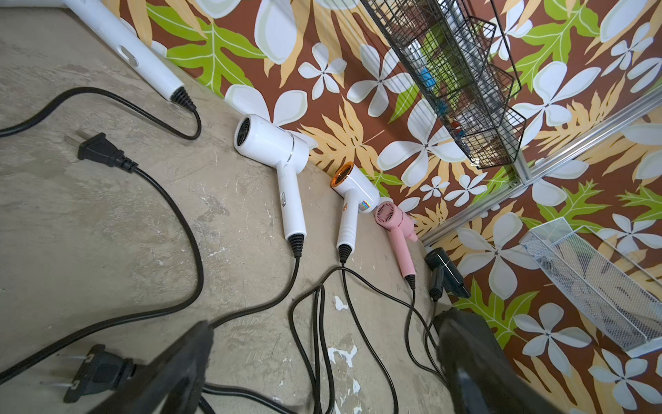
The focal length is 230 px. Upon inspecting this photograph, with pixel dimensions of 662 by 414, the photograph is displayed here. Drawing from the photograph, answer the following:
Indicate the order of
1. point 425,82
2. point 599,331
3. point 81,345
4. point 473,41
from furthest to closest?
point 599,331 → point 473,41 → point 425,82 → point 81,345

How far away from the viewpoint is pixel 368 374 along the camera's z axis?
12.62 inches

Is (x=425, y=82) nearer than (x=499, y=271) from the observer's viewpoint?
Yes

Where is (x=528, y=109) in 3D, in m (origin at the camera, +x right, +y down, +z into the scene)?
(0.523, -0.231, 0.607)

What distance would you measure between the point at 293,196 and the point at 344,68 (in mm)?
292

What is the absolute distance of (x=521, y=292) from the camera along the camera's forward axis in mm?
679

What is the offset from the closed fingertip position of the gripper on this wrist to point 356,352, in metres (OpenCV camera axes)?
(0.040, 0.146, 0.233)

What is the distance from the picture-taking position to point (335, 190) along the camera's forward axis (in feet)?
1.867

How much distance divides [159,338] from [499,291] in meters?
0.868

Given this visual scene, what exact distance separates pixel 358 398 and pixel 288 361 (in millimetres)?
112

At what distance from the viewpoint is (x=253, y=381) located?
214 mm

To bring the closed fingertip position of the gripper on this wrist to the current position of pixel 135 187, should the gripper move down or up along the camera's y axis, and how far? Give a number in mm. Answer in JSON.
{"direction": "up", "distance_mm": 65}

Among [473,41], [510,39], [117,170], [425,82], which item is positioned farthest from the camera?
[510,39]

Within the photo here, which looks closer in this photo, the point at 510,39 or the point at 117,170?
the point at 117,170

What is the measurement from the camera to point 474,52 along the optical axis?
18.14 inches

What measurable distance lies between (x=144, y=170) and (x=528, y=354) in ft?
3.015

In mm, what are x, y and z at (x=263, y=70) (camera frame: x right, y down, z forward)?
(-131, -250, 464)

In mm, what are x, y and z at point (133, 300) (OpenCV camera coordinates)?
(-156, 73, 185)

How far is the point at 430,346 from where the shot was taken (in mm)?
486

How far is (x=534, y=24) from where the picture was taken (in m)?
0.471

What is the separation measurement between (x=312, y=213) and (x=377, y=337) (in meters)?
0.227

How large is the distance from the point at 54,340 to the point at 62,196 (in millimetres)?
106

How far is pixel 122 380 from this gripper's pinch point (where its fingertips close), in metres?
0.156

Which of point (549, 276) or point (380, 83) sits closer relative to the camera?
point (380, 83)

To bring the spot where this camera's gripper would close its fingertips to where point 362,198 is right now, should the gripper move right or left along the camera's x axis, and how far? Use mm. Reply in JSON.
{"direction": "right", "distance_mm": 82}

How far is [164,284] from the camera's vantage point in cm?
20.7

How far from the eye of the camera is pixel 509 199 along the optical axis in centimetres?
80.0
